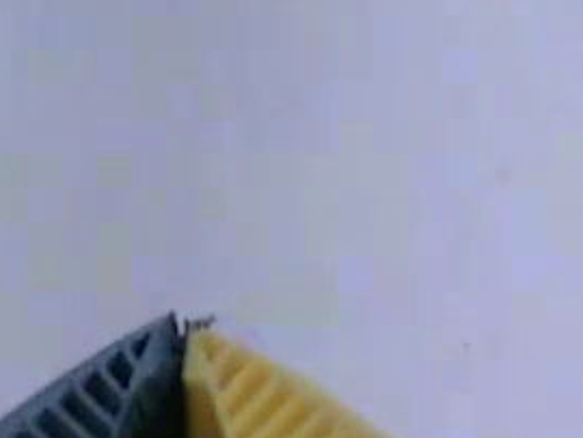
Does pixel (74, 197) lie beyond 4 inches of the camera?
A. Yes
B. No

A. Yes

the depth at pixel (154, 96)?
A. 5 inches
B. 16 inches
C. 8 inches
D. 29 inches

C. 8 inches

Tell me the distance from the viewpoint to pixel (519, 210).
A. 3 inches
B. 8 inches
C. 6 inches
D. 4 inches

B. 8 inches

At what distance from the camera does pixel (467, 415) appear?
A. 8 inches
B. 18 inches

A. 8 inches

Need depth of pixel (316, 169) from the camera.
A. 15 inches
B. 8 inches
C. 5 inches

B. 8 inches

